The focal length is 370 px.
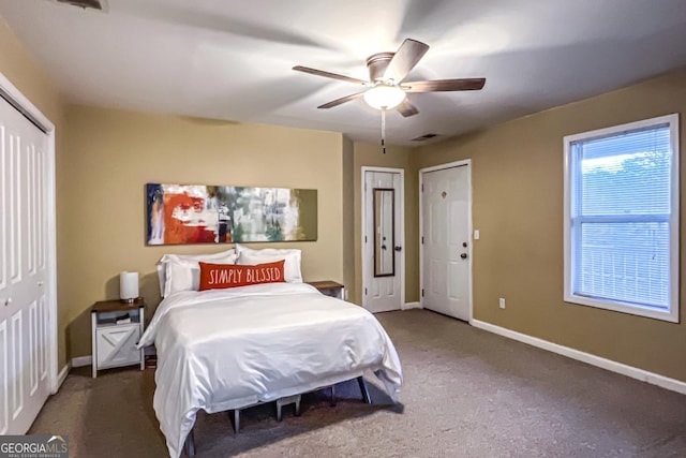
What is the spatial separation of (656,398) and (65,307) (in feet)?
16.1

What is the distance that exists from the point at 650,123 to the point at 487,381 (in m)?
2.45

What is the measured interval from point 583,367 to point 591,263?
3.10 ft

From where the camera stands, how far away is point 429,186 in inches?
213

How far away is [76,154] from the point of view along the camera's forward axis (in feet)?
11.3

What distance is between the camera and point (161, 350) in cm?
244

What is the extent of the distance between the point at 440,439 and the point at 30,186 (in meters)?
3.09

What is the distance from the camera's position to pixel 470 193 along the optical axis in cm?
470

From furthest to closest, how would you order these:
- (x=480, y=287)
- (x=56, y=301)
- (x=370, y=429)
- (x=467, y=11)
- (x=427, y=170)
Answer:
(x=427, y=170), (x=480, y=287), (x=56, y=301), (x=370, y=429), (x=467, y=11)

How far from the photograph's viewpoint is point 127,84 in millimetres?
2945

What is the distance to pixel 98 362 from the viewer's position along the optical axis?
320 centimetres

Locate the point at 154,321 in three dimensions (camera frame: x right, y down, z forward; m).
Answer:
(-1.52, 0.74, 3.00)

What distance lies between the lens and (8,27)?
6.77ft

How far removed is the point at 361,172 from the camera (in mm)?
5258

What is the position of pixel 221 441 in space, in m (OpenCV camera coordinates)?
(-0.74, 1.28, 2.25)

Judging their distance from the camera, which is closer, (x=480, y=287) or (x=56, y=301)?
(x=56, y=301)

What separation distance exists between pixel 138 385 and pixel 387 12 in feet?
10.7

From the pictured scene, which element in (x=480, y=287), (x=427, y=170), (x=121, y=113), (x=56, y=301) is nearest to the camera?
(x=56, y=301)

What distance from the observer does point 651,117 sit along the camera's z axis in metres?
2.97

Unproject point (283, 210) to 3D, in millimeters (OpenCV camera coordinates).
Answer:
(-690, -211, 4305)

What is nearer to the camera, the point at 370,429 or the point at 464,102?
the point at 370,429

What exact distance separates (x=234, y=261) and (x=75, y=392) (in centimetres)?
163

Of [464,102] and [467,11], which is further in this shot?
[464,102]
